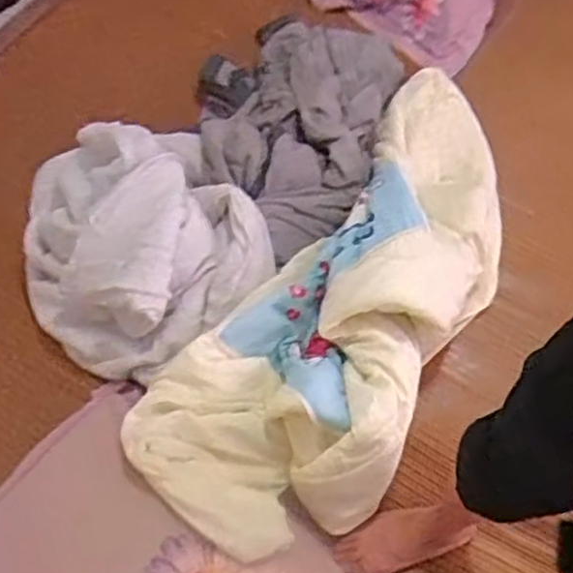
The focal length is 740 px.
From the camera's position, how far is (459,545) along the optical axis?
114.3cm

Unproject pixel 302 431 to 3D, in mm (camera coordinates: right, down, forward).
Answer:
(26, 228, 1147)

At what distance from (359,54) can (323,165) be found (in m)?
0.34

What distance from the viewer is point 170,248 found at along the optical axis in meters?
1.18

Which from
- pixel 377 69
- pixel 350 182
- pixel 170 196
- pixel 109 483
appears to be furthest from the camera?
pixel 377 69

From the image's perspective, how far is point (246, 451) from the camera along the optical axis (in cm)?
113.8

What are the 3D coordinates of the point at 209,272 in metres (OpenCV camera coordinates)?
(-0.124, -0.021, 1.221)

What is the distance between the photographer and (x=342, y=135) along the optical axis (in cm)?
136.1

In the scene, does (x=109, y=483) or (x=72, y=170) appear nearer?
(x=109, y=483)

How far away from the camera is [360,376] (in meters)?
1.12

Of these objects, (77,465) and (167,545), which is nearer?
(167,545)

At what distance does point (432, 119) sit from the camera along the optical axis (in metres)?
1.48

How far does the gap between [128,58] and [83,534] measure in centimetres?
108.5

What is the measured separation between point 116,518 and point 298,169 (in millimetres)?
651

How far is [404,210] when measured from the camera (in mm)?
1225

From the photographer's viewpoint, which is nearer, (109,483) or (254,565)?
(254,565)

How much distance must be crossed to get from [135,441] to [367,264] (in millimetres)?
437

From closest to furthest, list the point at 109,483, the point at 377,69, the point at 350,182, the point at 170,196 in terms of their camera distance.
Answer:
the point at 109,483, the point at 170,196, the point at 350,182, the point at 377,69

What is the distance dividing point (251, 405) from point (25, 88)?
93.0 cm

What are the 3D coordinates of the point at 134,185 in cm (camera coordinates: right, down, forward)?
(-23.9, -15.7, 119.9)

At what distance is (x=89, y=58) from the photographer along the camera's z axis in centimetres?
167.9

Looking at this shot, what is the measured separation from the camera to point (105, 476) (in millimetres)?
1092

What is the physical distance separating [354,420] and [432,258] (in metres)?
0.32
